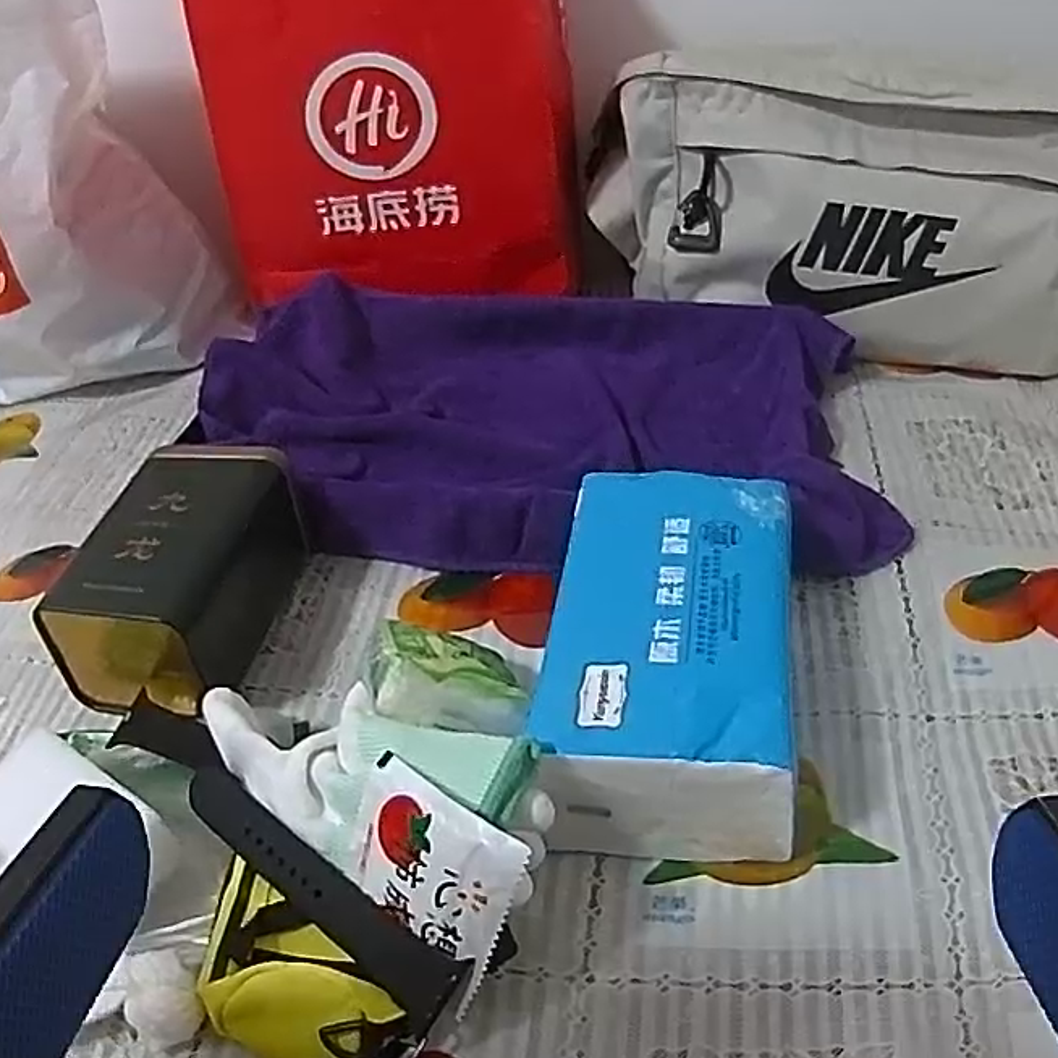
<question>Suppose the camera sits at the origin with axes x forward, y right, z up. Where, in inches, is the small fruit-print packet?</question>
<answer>[11.1, -1.7, -4.1]</answer>
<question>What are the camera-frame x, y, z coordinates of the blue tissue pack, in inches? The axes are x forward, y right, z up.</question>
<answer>[12.6, 1.2, -2.4]</answer>
